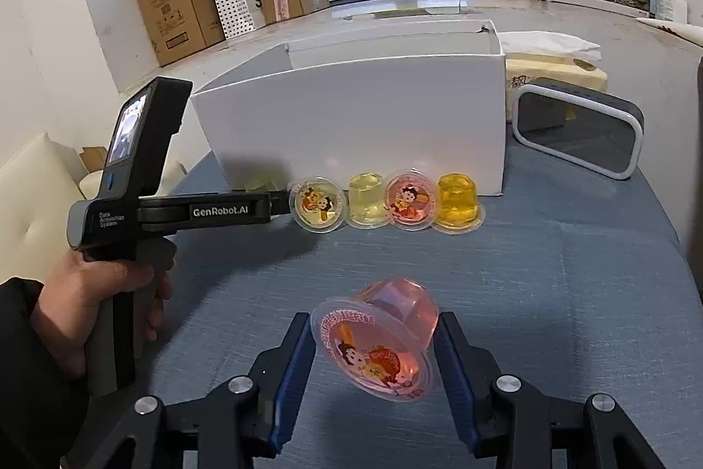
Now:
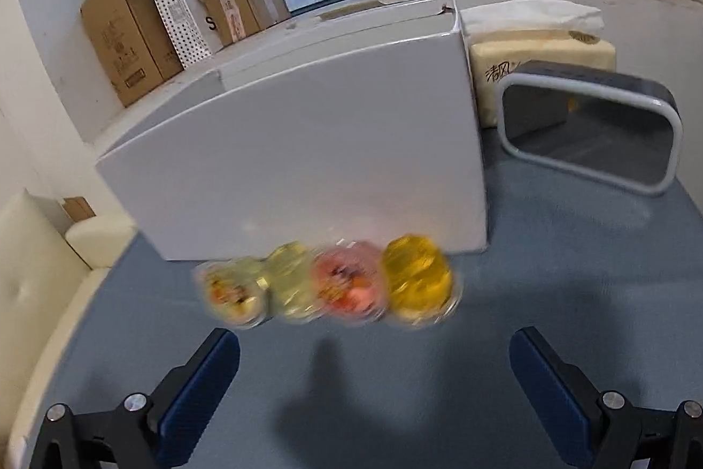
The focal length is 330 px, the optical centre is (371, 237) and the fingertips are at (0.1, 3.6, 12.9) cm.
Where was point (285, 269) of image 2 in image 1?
[363, 188]
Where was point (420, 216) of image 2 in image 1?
[456, 166]
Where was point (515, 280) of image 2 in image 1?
[519, 215]
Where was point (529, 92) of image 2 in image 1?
[539, 101]
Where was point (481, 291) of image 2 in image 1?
[496, 218]
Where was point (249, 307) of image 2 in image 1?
[331, 214]
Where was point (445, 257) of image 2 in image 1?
[475, 193]
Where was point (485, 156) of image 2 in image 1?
[506, 138]
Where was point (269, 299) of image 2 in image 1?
[347, 209]
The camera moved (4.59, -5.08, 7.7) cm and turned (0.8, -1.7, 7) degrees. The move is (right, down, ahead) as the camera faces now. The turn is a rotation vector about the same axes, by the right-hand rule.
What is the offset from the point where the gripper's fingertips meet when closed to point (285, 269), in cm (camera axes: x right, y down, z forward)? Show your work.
In image 1: (363, 188)
Lens distortion: small
With the camera's turn undone = (363, 188) rotated by (-0.8, 1.7, -7) degrees = (367, 193)
Shift in x = 367 − 285 = 82 px
Pixels from centre = 367 − 371 = -4 px
Depth = (focal length × move right − pixels from centre × move ahead) ÷ shift = (330 × 4.59 − (-4) × 7.7) ÷ 82 = (1514.7 − (-30.8)) ÷ 82 = 1545.5 ÷ 82 = 18.8 cm
Right of the camera = (x − centre x) × depth ÷ focal length = (285 − 371) × 18.8 ÷ 330 = -4.9 cm
Down from the camera = (y − centre y) × depth ÷ focal length = (269 − 237) × 18.8 ÷ 330 = 1.8 cm
From the fingertips = (right, down, depth) − fingertips = (-4.9, 1.8, 18.8) − (0.1, 3.6, 12.9) = (-5.0, -1.8, 5.9) cm
If I closed now, would that point be between the fingertips? no
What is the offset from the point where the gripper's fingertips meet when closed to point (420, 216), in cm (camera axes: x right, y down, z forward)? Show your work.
In image 1: (456, 166)
Lens distortion: too large to triangulate
Estimated depth ≈ 17.0 cm
Right of the camera = (x − centre x) × depth ÷ focal length = (420 − 371) × 17.0 ÷ 330 = 2.5 cm
Down from the camera = (y − centre y) × depth ÷ focal length = (216 − 237) × 17.0 ÷ 330 = -1.1 cm
From the fingertips = (right, down, depth) − fingertips = (2.5, -1.1, 17.0) − (0.1, 3.6, 12.9) = (2.4, -4.7, 4.1) cm
If I closed now, would that point be between the fingertips? no
